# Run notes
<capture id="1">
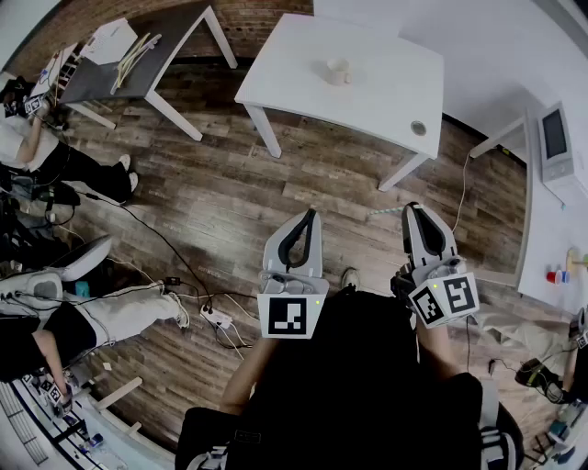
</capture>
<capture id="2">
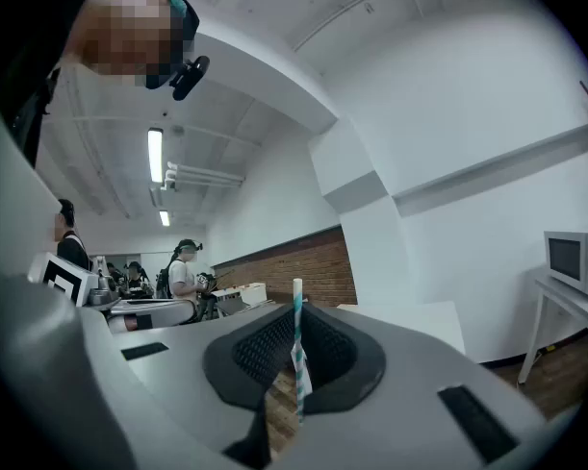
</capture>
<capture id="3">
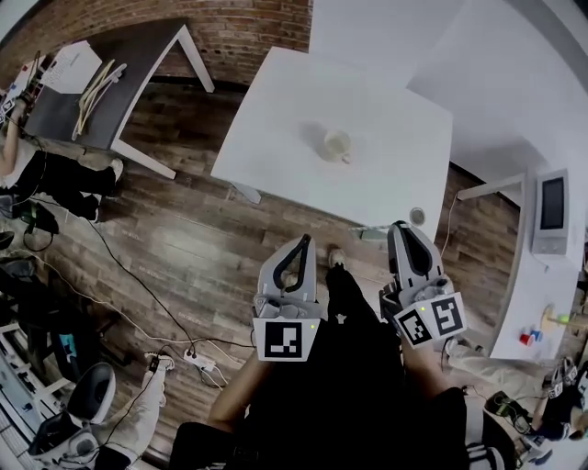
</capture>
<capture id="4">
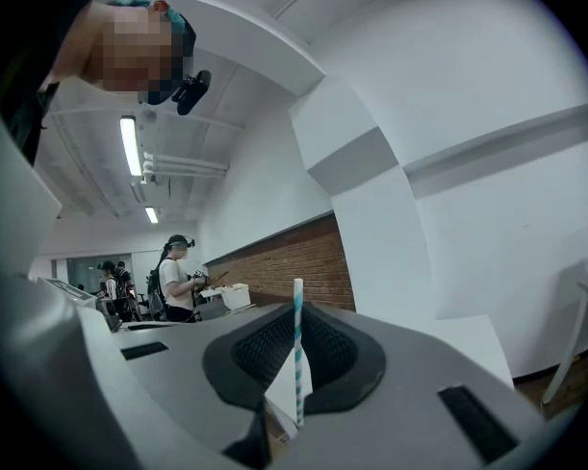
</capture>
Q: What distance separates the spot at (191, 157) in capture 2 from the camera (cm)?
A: 214
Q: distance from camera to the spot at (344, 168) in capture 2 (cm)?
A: 88
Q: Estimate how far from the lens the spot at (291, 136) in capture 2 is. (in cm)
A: 154
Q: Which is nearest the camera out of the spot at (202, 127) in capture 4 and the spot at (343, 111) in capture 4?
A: spot at (343, 111) in capture 4
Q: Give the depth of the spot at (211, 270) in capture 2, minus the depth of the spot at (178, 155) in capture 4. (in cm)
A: 294
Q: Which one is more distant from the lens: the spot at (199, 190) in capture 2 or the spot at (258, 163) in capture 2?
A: spot at (199, 190) in capture 2
